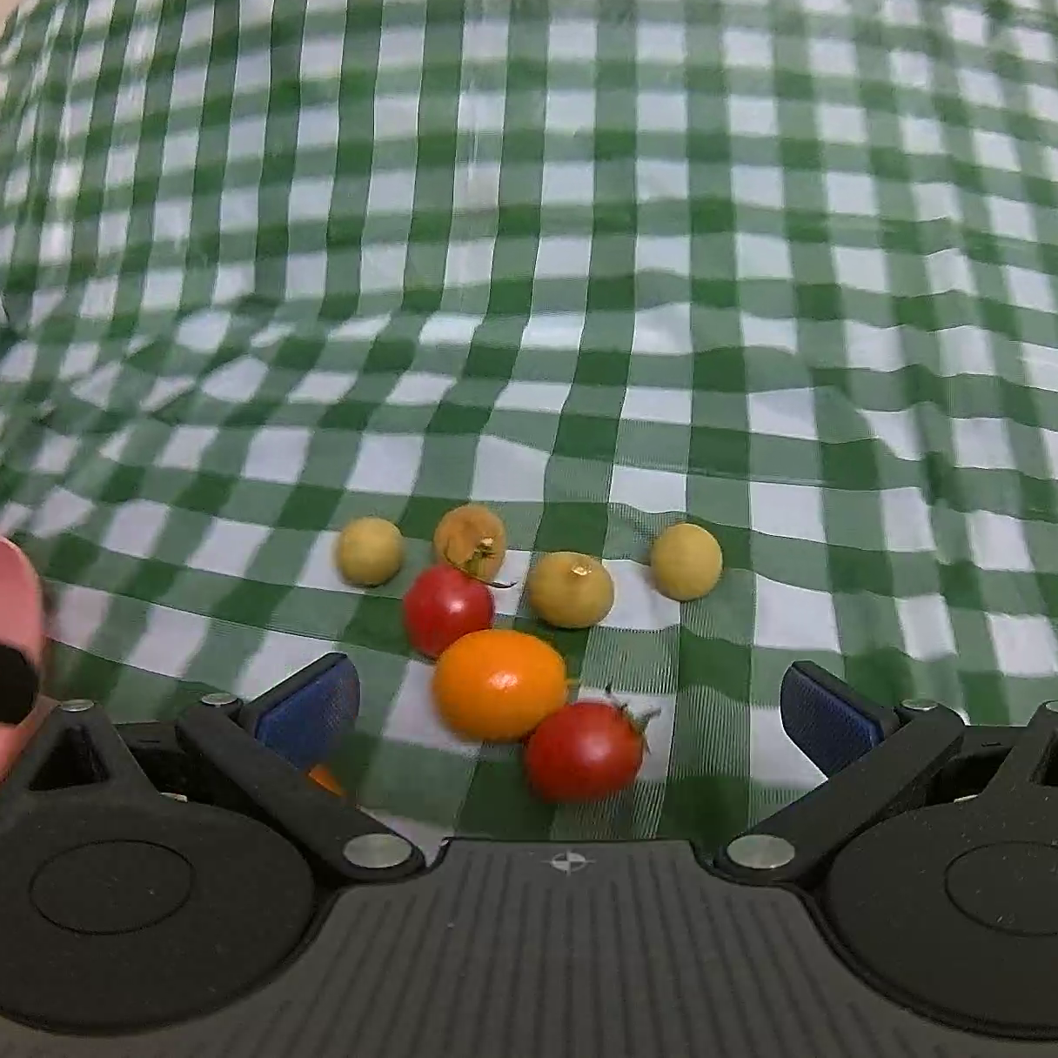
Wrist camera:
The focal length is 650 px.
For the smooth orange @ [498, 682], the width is 41 millimeters.
